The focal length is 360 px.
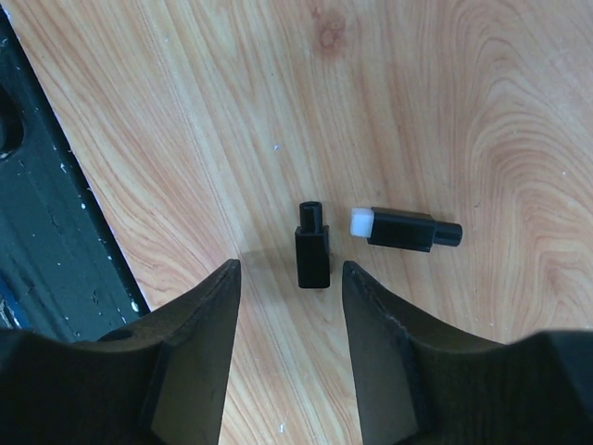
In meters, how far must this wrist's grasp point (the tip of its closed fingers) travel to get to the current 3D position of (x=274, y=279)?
0.01

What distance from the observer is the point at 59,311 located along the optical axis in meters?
0.17

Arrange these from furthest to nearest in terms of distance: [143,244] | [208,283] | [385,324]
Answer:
[143,244]
[208,283]
[385,324]

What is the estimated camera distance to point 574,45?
4.67 inches

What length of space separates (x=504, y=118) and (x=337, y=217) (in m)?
0.07

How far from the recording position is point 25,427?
0.04m

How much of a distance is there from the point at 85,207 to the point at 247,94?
0.09 metres

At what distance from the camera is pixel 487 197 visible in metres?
0.14

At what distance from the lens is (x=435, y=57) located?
0.12 m

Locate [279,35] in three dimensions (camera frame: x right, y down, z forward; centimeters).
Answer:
(-0.5, -6.6, 12.9)

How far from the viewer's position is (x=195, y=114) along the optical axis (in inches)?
5.52

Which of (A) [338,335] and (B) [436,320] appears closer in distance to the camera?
(B) [436,320]

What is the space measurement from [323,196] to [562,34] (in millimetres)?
96

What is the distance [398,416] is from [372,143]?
94 millimetres

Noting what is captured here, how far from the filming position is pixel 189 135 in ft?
0.47

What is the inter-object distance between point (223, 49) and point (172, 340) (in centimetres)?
10.7

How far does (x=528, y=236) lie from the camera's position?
138 millimetres

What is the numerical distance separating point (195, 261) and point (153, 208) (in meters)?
0.03

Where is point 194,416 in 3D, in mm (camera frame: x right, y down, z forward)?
(-22, 44, 80)

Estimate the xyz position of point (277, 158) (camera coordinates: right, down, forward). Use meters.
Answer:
(-0.006, -0.024, 0.141)

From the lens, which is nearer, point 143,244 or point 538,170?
point 538,170

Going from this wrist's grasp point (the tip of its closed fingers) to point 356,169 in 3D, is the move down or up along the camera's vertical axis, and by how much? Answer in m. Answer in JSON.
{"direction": "up", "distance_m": 0.039}

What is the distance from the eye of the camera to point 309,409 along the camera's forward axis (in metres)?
0.17

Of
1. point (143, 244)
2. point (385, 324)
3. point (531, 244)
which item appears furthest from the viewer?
point (143, 244)

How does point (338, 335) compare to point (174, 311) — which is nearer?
point (174, 311)

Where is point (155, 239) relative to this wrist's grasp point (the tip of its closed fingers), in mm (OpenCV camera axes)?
(-55, -11, 9)

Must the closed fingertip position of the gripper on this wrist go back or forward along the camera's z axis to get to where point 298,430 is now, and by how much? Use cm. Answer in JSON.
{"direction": "forward", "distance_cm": 3.0}
